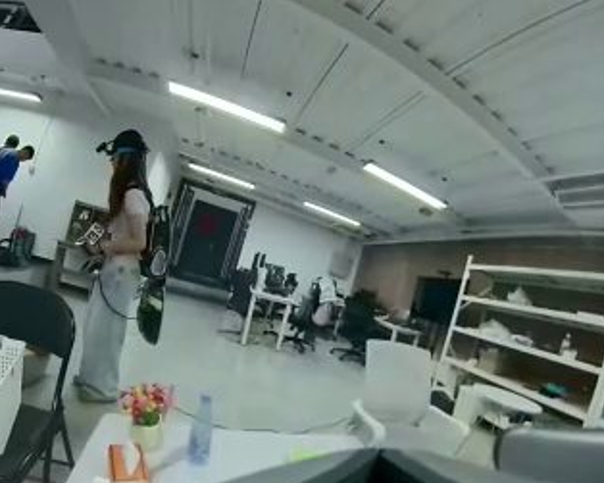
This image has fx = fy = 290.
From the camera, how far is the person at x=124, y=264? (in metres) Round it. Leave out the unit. 1.6
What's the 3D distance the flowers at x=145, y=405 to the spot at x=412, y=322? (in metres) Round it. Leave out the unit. 4.6
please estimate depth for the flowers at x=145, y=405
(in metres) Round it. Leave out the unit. 0.7
